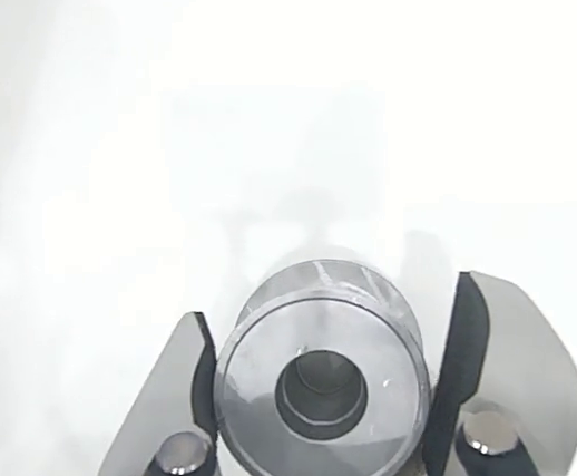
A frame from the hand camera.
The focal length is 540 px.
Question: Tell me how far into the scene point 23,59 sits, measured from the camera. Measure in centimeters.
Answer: approx. 18.4 cm

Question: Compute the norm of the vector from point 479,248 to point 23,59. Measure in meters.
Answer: approx. 0.158 m

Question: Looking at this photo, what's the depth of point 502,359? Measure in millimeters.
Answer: approx. 90 mm

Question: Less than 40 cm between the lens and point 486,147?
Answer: yes

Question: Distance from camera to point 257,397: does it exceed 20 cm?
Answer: no

